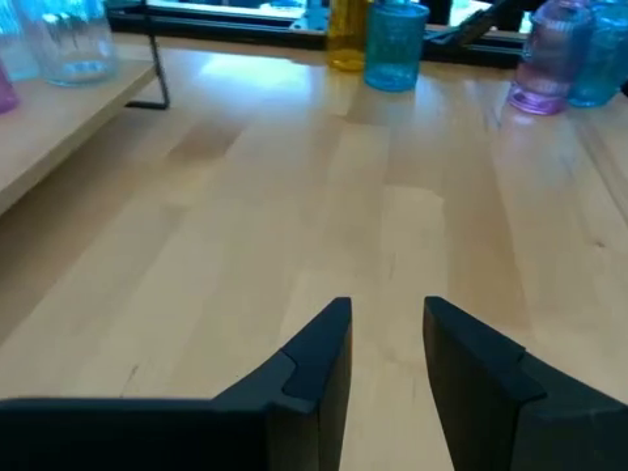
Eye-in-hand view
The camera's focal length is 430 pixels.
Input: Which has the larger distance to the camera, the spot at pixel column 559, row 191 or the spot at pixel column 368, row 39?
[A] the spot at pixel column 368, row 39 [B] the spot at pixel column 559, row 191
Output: [A]
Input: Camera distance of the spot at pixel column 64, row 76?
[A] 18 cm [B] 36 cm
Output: [B]
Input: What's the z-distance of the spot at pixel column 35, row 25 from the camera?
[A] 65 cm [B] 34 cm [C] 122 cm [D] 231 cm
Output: [B]
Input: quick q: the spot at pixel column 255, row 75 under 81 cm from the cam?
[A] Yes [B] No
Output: [A]
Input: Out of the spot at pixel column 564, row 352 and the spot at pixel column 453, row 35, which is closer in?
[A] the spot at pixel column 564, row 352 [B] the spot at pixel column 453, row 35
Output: [A]
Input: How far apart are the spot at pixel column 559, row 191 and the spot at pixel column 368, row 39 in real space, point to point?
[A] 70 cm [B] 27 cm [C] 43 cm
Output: [B]
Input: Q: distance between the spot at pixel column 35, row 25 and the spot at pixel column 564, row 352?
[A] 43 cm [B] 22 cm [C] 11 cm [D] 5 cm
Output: [A]
